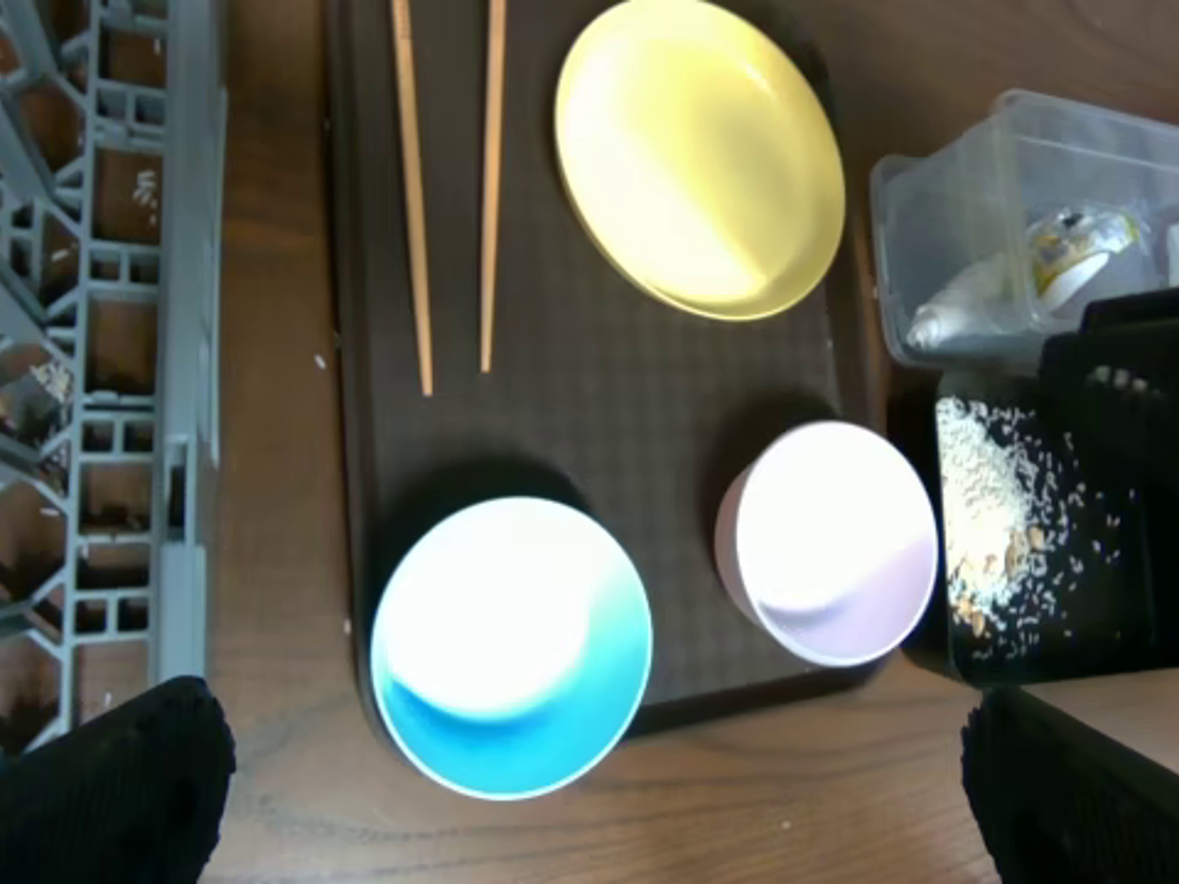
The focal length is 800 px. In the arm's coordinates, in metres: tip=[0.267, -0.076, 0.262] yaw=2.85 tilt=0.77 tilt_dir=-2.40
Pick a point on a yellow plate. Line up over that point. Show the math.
Yellow plate: at (696, 138)
Spot straight below the gripper: (306, 625)
Gap right in the picture ≈ 0.188 m
Gap up in the picture ≈ 0.268 m
Picture right, in the arm's axes = (cos(yaw), sin(yaw)) = (cos(2.85), sin(2.85)) = (-0.958, 0.287)
Picture up, in the arm's axes = (-sin(yaw), cos(yaw)) = (-0.287, -0.958)
Move = gap right * picture right + gap up * picture up = 0.188 * (-0.958, 0.287) + 0.268 * (-0.287, -0.958) = (-0.257, -0.203) m
Goal = tip + move = (0.267, -0.076) + (-0.257, -0.203) = (0.010, -0.279) m
Length of the move = sqrt((-0.257)^2 + (-0.203)^2) = 0.328 m
Lined up before the move (within 0.02 m)? 0.328 >= 0.02, so no
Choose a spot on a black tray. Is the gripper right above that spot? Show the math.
Black tray: at (634, 401)
Spot straight below the gripper: (306, 625)
Gap right in the picture ≈ 0.153 m
Gap up in the picture ≈ 0.114 m
Picture right, in the arm's axes = (cos(yaw), sin(yaw)) = (cos(2.85), sin(2.85)) = (-0.958, 0.287)
Picture up, in the arm's axes = (-sin(yaw), cos(yaw)) = (-0.287, -0.958)
Move = gap right * picture right + gap up * picture up = 0.153 * (-0.958, 0.287) + 0.114 * (-0.287, -0.958) = (-0.179, -0.065) m
Goal = tip + move = (0.267, -0.076) + (-0.179, -0.065) = (0.088, -0.141) m
Length of the move = sqrt((-0.179)^2 + (-0.065)^2) = 0.190 m
Lined up (within 0.02 m)? 0.190 >= 0.02, so no
